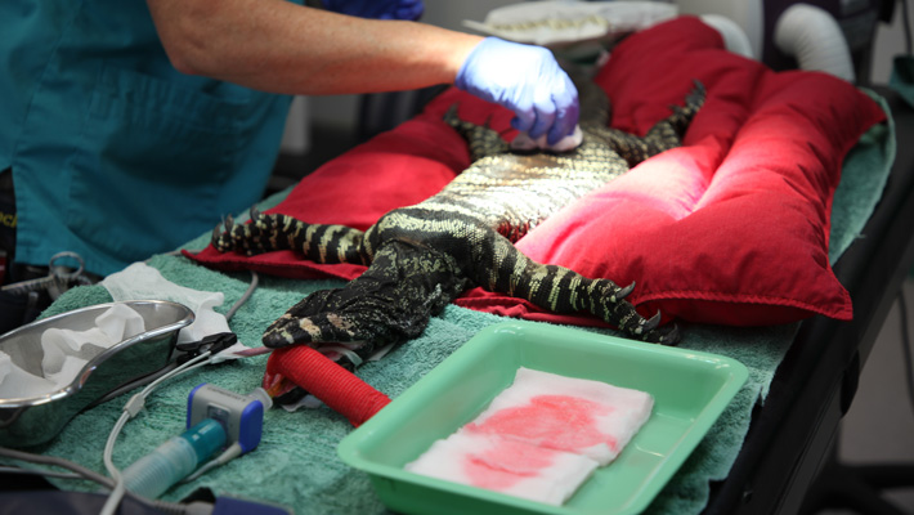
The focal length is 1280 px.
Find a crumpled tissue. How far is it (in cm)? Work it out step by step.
Pixel: (167, 290)
Edge pixels: (117, 272), (247, 348)
Span in pixels = sqrt((247 - 117)^2 + (348 - 272)^2) = 151 px
True span: about 13.1 cm
Depth = focal length * true span / span in pixels = 1280 * 13.1 / 151 = 111.0 cm
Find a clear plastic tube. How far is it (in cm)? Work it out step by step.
Pixel: (174, 458)
Edge pixels: (128, 489), (223, 428)
Span in pixels = sqrt((223 - 128)^2 + (489 - 428)^2) = 113 px
True span: about 7.8 cm
Depth = focal length * true span / span in pixels = 1280 * 7.8 / 113 = 88.4 cm
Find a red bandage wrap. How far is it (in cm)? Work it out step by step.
Pixel: (326, 383)
Edge pixels: (270, 354), (380, 408)
Span in pixels = sqrt((380 - 270)^2 + (408 - 354)^2) = 123 px
True span: about 9.1 cm
Depth = focal length * true span / span in pixels = 1280 * 9.1 / 123 = 94.7 cm
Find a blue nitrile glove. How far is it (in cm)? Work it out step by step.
Pixel: (523, 86)
Edge pixels: (471, 52), (577, 122)
Span in pixels = sqrt((577 - 471)^2 + (122 - 52)^2) = 127 px
True span: about 13.2 cm
Depth = focal length * true span / span in pixels = 1280 * 13.2 / 127 = 133.0 cm
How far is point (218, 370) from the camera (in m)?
1.025
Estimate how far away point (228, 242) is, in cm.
124.2
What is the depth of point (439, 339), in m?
1.058
